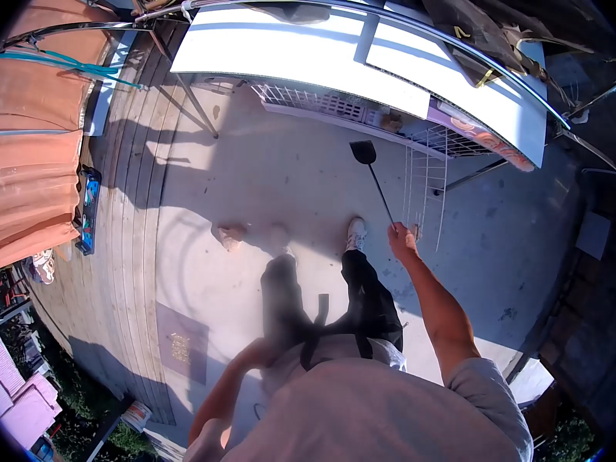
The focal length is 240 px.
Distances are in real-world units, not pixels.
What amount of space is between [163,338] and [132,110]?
1802 mm

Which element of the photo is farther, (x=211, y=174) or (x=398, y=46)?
(x=211, y=174)

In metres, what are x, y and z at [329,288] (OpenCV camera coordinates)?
(0.126, 0.340, 1.375)

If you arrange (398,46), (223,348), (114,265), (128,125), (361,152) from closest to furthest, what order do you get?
(398,46) < (361,152) < (128,125) < (114,265) < (223,348)

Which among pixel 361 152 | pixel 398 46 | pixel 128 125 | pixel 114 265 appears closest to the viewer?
pixel 398 46

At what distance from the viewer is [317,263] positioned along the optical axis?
1.351 m

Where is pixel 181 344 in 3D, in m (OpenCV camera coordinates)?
(-1.072, 0.952, 1.628)

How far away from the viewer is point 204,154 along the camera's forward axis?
123.8 centimetres

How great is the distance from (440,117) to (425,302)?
0.484 meters

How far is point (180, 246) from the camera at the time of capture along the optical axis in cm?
138.4

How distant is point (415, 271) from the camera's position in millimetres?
499

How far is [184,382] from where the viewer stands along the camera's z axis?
5.725 ft

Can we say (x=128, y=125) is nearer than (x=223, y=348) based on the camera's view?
Yes

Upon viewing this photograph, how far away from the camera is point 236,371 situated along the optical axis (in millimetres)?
442

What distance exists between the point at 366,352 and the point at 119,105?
1.849 m

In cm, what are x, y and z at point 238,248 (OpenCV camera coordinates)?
(-40.0, 10.3, 132.6)

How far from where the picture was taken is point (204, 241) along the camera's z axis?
1.355 meters

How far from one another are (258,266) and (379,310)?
93.2 cm

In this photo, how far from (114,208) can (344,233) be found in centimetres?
149.6

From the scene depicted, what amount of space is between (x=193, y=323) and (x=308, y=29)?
6.159 feet

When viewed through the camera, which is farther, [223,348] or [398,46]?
[223,348]

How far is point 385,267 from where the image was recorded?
51.36 inches

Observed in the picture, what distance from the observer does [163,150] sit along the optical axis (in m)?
1.216
